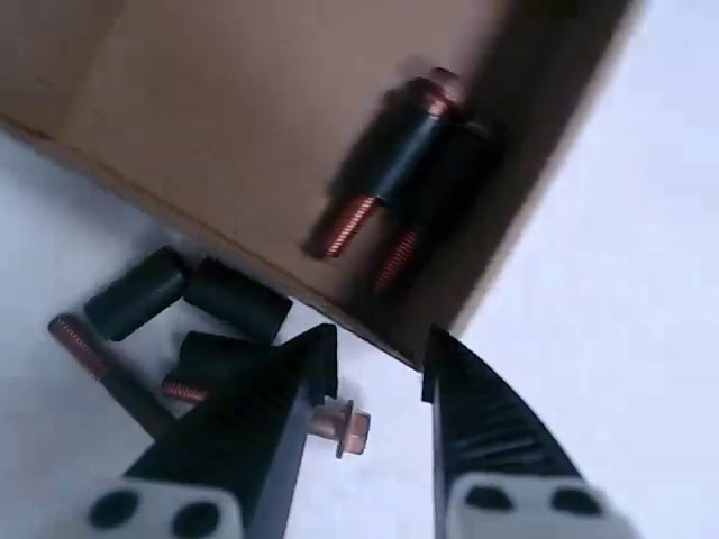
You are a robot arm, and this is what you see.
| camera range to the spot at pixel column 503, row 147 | 0.174m |
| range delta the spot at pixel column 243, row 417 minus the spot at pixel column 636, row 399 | -0.104m |
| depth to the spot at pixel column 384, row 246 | 0.185m |
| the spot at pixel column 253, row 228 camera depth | 0.182m |
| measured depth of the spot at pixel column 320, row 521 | 0.192m |
